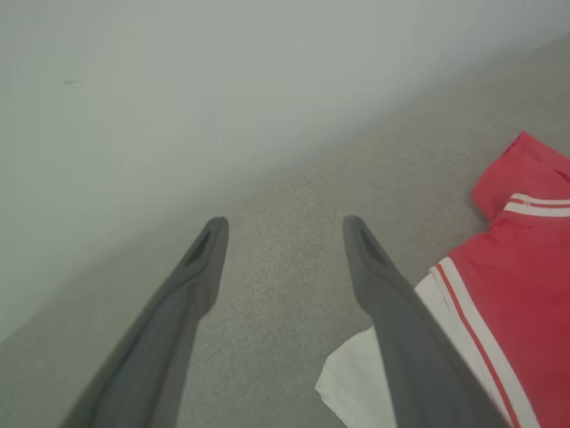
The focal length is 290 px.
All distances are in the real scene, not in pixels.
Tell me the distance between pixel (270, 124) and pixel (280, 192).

about 15.4 cm

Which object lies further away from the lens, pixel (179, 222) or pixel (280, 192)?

pixel (179, 222)

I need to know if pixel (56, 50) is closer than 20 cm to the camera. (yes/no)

no

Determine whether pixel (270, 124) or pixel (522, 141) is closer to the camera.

pixel (522, 141)

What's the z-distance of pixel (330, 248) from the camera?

about 28.7 cm

